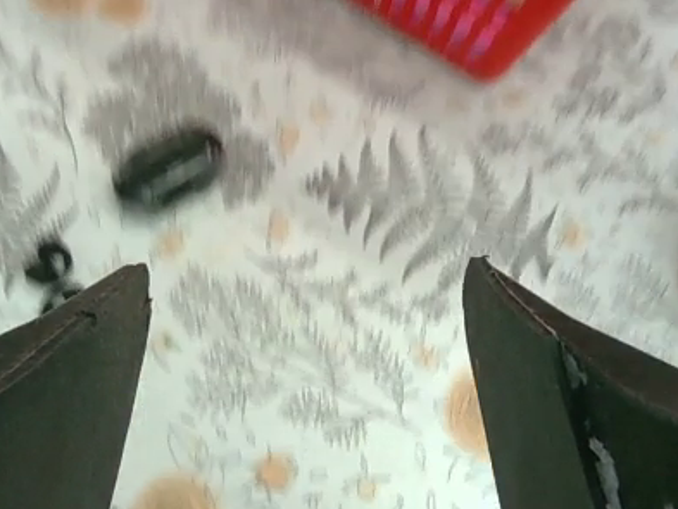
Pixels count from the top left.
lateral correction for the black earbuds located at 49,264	Left
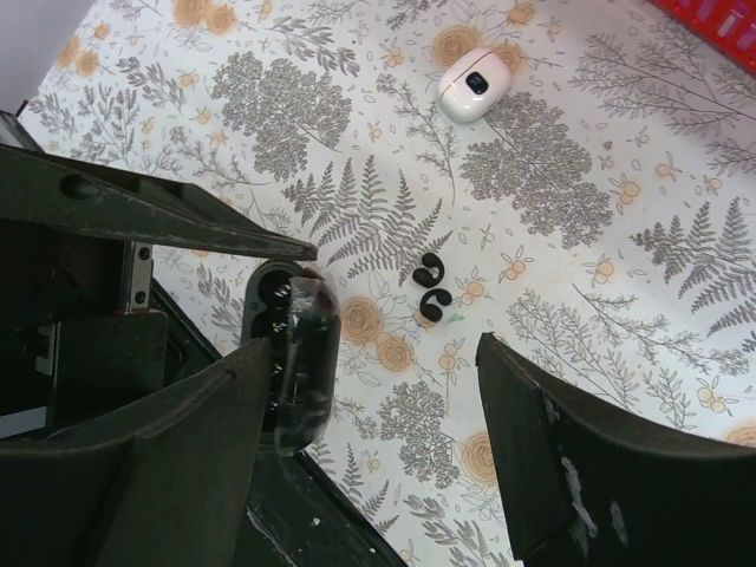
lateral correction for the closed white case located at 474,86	Right
